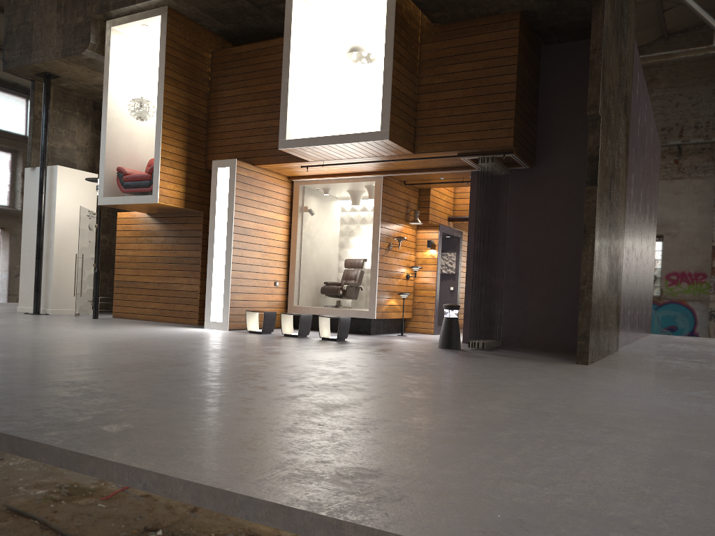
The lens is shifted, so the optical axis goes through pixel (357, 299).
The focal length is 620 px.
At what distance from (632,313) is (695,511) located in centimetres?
1199

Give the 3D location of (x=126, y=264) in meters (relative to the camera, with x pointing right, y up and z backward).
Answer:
(-4.89, 0.72, -13.09)

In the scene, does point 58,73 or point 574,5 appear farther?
point 58,73

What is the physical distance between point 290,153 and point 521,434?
25.3 feet

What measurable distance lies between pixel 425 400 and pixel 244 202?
7.58 metres

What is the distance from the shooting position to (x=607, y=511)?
2.32 metres

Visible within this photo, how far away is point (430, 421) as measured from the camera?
12.7 feet

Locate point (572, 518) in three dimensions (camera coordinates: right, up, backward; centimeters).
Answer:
(78, -79, -223)

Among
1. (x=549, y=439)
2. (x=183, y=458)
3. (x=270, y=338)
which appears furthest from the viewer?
(x=270, y=338)

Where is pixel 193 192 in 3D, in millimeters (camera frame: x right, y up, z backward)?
(-3137, 2022, -11799)

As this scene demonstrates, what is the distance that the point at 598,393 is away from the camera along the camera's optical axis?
17.8ft

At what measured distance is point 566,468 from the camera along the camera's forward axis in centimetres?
290

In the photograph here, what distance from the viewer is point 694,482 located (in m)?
2.77

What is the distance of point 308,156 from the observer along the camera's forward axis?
414 inches

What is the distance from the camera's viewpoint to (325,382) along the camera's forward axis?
532cm

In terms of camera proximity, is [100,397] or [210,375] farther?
[210,375]

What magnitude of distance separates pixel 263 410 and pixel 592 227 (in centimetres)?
572

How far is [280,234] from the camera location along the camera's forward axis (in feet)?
40.4

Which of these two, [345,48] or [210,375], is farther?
[345,48]

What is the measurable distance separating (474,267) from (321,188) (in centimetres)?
438

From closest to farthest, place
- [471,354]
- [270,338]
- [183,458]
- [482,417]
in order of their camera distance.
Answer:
[183,458] < [482,417] < [471,354] < [270,338]

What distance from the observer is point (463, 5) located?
9.08m

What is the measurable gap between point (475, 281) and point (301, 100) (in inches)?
164
